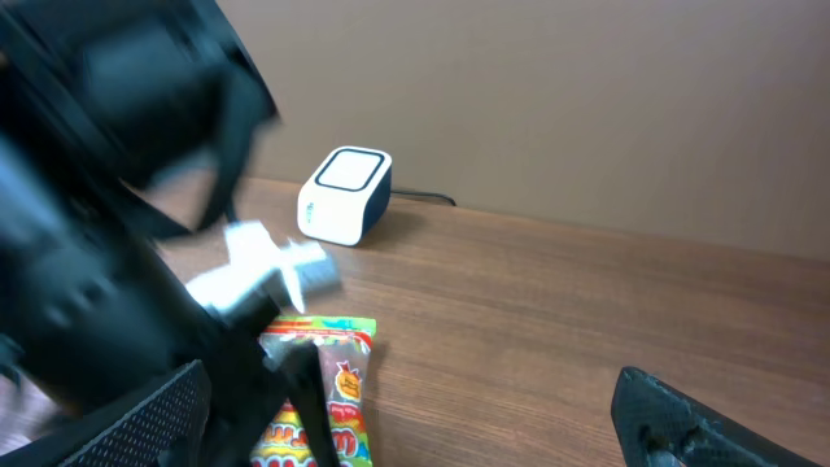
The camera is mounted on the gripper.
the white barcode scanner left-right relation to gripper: left
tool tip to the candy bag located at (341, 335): 9 in
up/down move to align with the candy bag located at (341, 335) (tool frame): down by 5 in
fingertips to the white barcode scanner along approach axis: 16 in
